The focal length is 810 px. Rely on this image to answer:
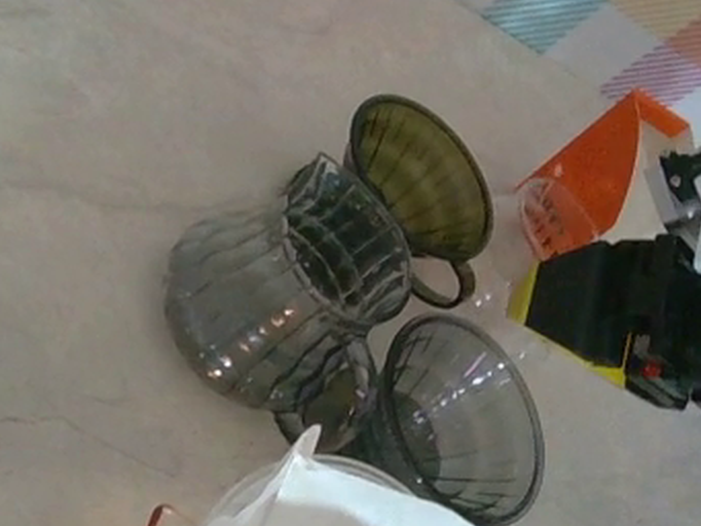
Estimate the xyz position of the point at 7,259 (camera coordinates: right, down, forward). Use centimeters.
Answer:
(-15.9, -0.2, 36.0)

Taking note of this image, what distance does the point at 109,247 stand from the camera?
1.314 feet

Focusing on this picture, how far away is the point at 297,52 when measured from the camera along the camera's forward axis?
1.878 feet

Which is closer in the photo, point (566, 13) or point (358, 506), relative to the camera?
point (358, 506)

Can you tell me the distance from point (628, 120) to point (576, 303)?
0.232m

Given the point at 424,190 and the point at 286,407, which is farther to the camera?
the point at 424,190

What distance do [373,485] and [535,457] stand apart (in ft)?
0.736

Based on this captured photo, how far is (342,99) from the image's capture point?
58.1cm

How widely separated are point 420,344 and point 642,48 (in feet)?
1.802

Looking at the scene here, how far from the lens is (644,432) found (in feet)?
2.127

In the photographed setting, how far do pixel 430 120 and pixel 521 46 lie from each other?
1.184ft

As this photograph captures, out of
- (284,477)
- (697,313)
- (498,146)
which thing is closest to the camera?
(284,477)

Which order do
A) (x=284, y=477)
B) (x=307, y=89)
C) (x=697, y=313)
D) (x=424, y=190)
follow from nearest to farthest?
(x=284, y=477)
(x=697, y=313)
(x=424, y=190)
(x=307, y=89)

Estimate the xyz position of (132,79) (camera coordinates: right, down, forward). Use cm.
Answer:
(-12.7, -10.7, 45.9)

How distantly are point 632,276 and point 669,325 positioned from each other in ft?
0.127

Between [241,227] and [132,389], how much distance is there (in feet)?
0.307

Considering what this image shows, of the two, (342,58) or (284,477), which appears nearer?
(284,477)

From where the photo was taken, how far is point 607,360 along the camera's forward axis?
399 millimetres

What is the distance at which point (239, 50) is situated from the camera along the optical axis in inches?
20.94

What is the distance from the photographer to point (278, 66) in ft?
1.810

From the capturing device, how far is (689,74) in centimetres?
87.1

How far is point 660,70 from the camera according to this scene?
865 millimetres

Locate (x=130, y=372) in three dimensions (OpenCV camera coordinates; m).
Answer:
(-0.106, 0.053, 0.378)
